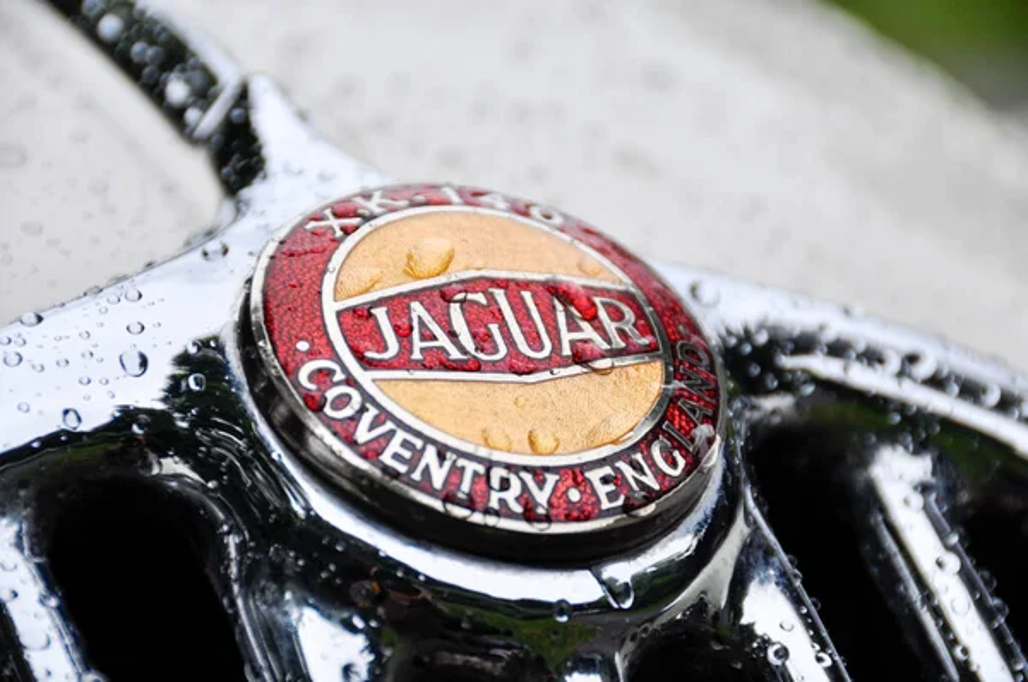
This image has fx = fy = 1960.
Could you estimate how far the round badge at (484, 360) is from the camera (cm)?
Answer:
22.4cm
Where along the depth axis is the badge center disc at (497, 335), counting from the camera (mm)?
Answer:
228mm
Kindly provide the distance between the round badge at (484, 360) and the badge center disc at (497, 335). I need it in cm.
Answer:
0.5cm
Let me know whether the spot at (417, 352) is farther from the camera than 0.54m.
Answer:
No
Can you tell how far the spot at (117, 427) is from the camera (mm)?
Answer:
220mm
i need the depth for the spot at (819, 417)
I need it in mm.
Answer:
269mm
